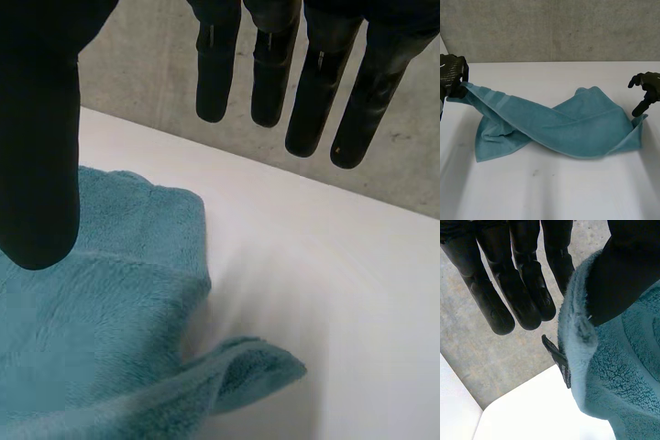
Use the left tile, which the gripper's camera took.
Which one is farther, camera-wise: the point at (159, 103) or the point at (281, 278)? point at (159, 103)
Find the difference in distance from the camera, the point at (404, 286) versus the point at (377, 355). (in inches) 3.5
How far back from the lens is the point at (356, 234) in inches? 20.5
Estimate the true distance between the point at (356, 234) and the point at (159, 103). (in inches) 16.7
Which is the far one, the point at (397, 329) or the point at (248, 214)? point at (248, 214)
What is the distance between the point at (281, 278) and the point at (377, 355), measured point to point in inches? 4.8
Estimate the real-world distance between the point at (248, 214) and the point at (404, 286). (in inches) 8.4
